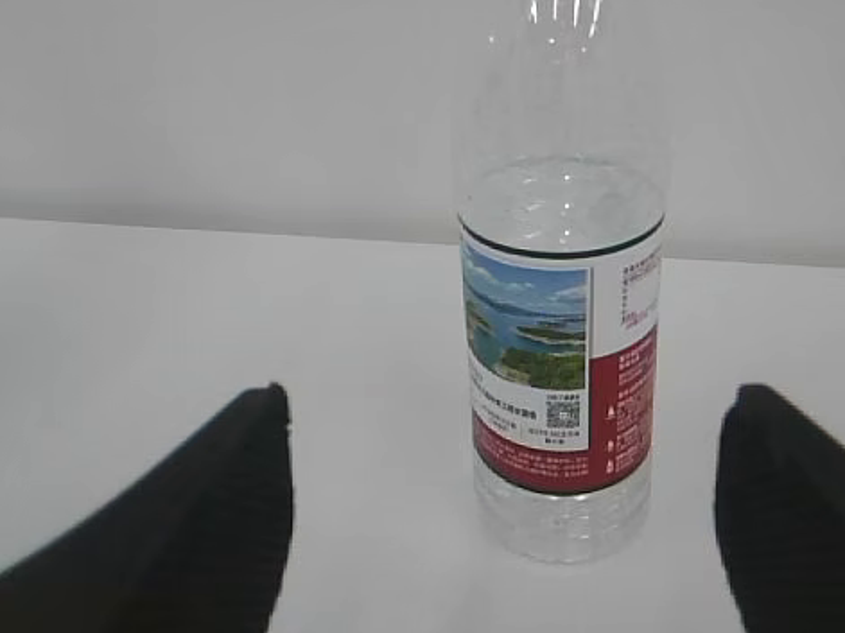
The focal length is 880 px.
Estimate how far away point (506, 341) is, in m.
0.259
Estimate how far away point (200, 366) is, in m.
0.409
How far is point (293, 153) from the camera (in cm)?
50.6
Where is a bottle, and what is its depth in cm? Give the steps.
Location: (560, 137)
Opposite edges: (456, 204), (662, 204)
Size in the image = 662 − 456 = 206 px
Real size ≈ 5.9 cm
Distance from the camera = focal length × real size / size in the image = 880 × 5.9 / 206 = 25.2 cm
